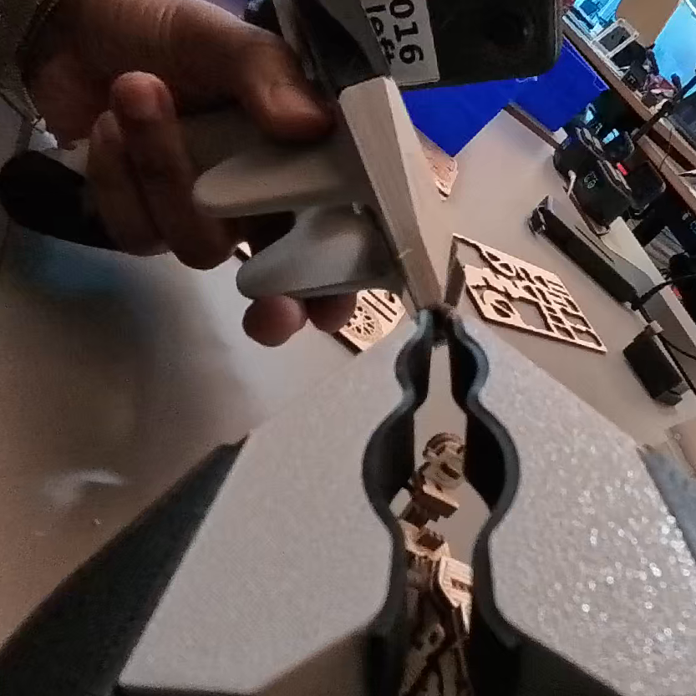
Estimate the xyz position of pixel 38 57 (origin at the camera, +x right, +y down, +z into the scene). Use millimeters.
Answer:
(-97, -94, 244)

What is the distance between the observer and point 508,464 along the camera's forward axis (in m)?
0.091

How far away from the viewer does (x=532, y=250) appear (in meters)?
0.594

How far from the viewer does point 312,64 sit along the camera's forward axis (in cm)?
19.6

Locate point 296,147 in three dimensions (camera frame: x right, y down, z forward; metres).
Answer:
(-0.011, -0.053, 0.185)

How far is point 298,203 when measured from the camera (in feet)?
0.568

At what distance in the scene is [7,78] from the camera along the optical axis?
248 mm

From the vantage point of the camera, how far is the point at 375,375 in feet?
0.363

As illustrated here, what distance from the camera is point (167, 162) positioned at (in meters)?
0.207

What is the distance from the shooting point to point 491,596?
71 mm

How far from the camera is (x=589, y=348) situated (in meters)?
0.513
